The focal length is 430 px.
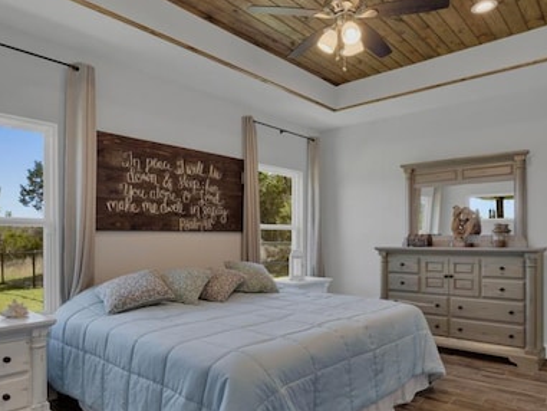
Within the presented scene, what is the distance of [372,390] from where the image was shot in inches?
95.1

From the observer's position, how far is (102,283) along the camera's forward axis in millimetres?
3236

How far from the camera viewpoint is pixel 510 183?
4.25 metres

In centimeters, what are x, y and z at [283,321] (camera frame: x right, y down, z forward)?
(7, 72, 258)

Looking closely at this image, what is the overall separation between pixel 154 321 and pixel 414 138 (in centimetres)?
372

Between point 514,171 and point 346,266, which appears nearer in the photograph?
point 514,171

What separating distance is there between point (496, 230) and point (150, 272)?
10.9ft

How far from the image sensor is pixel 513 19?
3.36 metres

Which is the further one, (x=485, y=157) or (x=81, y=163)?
(x=485, y=157)

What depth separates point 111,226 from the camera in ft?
11.8

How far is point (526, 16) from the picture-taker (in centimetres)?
330

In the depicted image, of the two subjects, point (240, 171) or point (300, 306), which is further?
point (240, 171)

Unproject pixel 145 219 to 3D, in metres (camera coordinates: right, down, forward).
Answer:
(-1.11, 0.13, 3.82)

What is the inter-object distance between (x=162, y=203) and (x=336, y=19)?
7.34 feet

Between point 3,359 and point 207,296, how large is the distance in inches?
54.9

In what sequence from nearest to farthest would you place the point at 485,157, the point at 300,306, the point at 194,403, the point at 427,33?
the point at 194,403
the point at 300,306
the point at 427,33
the point at 485,157

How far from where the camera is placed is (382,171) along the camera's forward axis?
5260 millimetres

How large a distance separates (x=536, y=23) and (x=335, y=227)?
312 cm

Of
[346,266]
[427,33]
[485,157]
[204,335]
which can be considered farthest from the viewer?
[346,266]

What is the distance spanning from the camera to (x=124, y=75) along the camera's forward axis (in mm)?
3833

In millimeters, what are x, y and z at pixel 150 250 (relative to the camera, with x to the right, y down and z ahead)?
(-1092, 415, 3859)

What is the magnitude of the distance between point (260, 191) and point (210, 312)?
2457 mm

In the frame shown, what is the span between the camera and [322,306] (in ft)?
9.98
